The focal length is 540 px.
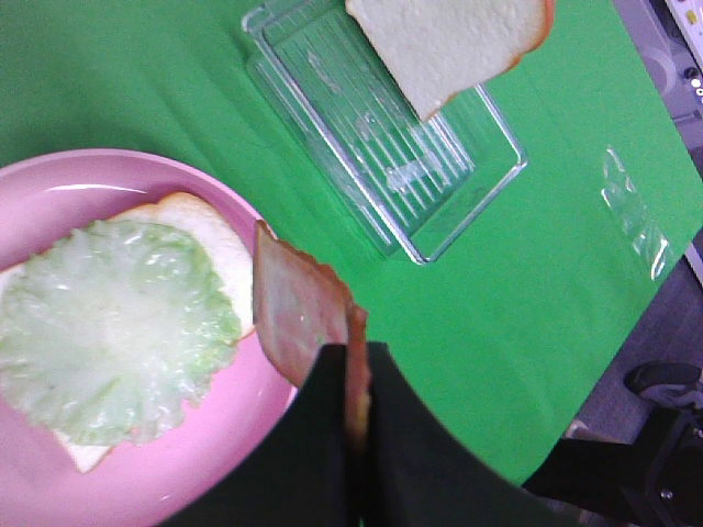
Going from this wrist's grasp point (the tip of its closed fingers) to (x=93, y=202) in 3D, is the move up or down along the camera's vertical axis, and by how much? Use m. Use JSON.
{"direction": "up", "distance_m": 0.052}

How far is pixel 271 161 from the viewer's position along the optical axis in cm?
36.6

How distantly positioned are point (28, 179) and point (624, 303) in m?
0.507

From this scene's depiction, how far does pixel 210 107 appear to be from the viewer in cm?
35.0

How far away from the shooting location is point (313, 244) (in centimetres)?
37.4

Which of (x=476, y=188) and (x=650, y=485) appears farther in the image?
(x=650, y=485)

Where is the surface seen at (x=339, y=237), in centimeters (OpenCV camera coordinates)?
(-0.7, -0.1, 38.5)

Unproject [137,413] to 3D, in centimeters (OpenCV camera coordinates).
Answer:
(-10.9, 9.0, 28.2)

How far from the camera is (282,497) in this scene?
0.211 feet

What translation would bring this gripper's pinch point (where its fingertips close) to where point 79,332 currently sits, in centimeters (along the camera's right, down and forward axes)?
(-13.4, 1.5, 15.2)

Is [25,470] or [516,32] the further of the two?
[516,32]

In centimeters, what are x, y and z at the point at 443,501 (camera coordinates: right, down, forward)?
(1.1, 3.0, 6.3)

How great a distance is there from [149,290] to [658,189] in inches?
20.57

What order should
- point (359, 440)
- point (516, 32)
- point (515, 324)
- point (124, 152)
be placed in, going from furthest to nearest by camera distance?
1. point (515, 324)
2. point (516, 32)
3. point (124, 152)
4. point (359, 440)

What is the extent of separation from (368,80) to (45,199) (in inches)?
9.24

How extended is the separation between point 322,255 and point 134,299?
5.18 inches

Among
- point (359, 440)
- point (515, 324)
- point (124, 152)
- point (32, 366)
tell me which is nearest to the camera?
point (359, 440)

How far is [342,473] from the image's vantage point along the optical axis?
72 millimetres

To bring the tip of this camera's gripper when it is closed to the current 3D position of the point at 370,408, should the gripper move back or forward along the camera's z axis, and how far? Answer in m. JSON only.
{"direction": "back", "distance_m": 0.032}

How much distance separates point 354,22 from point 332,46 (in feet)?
0.096

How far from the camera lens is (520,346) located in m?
0.459

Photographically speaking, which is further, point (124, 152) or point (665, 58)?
point (665, 58)

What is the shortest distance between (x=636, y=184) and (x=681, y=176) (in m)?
0.081

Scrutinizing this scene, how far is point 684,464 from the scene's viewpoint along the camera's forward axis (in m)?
0.471

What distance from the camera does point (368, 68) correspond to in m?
0.412

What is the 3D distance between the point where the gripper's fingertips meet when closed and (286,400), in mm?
213

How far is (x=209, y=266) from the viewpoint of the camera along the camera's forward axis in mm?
310
